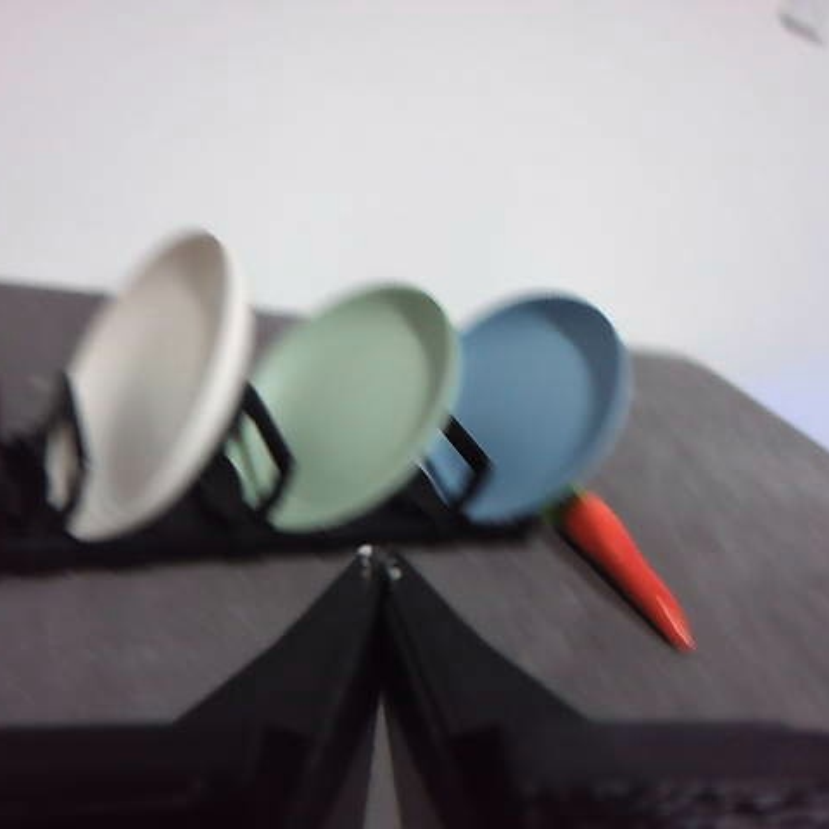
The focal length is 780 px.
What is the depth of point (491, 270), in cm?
99.2
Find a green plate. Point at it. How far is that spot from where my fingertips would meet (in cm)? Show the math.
Where the fingertips would meet: pixel (385, 603), depth ≈ 12.3 cm
Green plate: pixel (353, 403), depth ≈ 56.9 cm
Forward = object depth - fingertip depth = 56.9 - 12.3 = 44.6 cm
Right of the fingertips ≈ -2.0 cm
Down from the fingertips ≈ -3.9 cm
Distance = sqrt(forward^2 + right^2 + down^2) = sqrt(44.6^2 + (-2.0)^2 + (-3.9)^2) = 44.8 cm
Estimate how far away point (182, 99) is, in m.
0.724
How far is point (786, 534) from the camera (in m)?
0.778
